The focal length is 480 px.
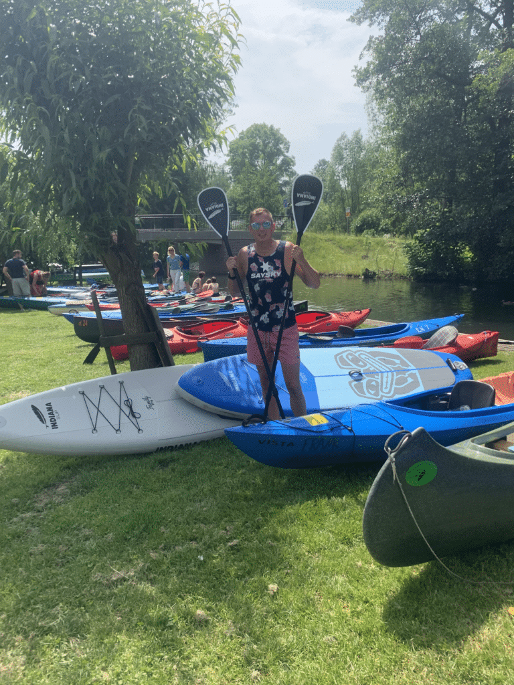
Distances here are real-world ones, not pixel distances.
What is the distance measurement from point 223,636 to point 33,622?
0.96 meters

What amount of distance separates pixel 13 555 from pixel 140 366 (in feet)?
8.82

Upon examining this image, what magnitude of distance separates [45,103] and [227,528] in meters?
3.77

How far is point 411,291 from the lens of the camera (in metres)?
22.8

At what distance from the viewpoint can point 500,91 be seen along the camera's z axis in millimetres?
17422

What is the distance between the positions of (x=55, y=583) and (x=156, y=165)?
365 cm

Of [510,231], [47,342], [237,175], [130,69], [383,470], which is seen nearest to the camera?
[383,470]

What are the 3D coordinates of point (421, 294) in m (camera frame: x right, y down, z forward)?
(7.49, -2.21, 21.72)

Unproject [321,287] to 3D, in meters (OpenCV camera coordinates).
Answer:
(3.31, -2.80, 24.44)

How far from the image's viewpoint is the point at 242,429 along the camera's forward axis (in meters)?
3.43

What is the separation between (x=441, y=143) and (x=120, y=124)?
17.4 metres

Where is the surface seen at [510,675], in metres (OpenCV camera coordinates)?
(1.04, 1.36, 1.95)

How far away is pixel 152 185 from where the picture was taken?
5.27m

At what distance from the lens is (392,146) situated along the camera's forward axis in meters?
20.6

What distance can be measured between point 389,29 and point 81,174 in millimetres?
20008

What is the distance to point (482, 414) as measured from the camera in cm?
376

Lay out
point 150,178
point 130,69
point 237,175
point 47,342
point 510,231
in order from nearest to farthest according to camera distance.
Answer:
point 130,69 → point 150,178 → point 47,342 → point 510,231 → point 237,175

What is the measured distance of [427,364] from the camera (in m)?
5.02

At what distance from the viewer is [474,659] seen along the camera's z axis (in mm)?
2025

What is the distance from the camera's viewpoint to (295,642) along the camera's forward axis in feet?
7.14

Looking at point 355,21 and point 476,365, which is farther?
point 355,21

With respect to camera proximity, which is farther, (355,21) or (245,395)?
(355,21)

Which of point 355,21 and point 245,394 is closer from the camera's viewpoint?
point 245,394
